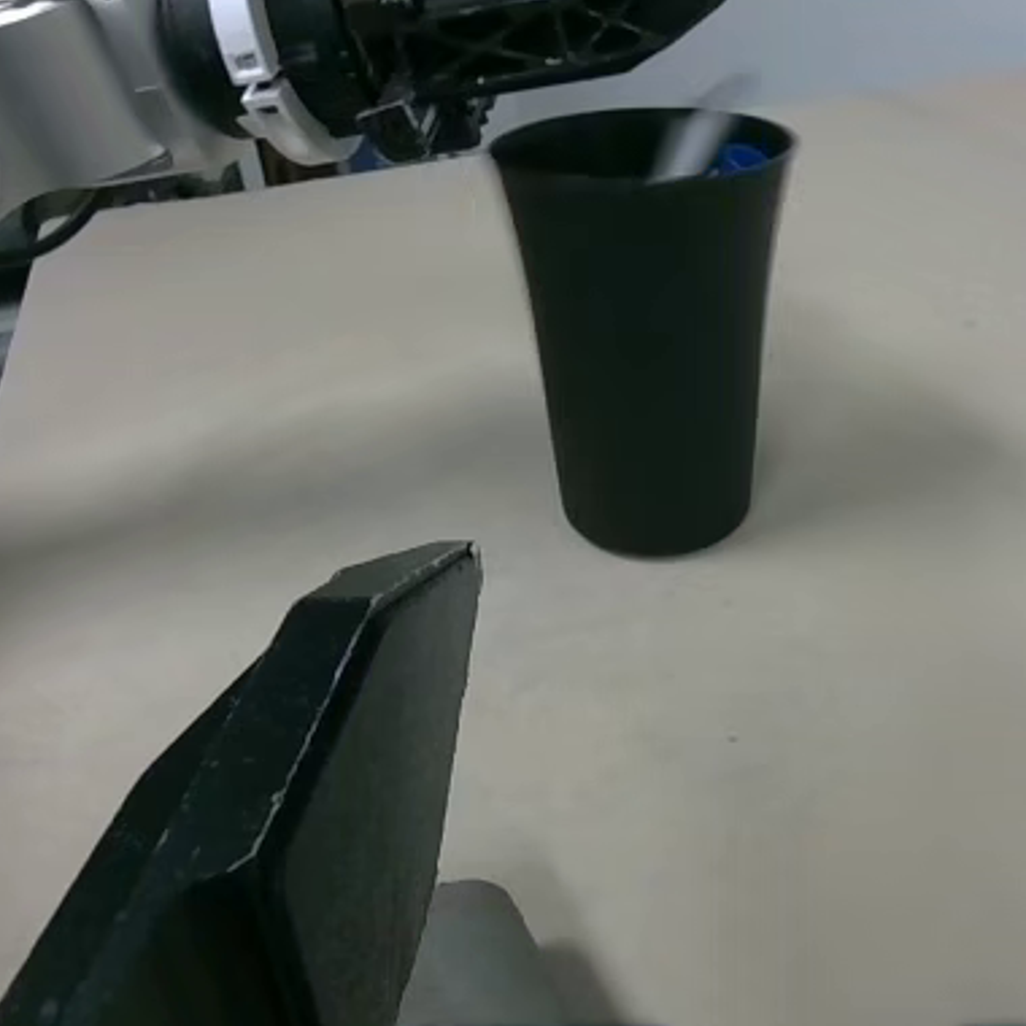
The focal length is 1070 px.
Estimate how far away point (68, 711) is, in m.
0.26
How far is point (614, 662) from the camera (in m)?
0.26
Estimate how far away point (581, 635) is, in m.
0.27
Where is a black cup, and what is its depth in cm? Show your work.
Location: (625, 419)
Opposite edges: (643, 112), (643, 554)
Size in the image = 554 − 112 = 442 px
Physical size ≈ 11.9 cm
Distance = focal length × physical size ÷ size in the image = 1070 × 11.9 ÷ 442 = 28.8 cm
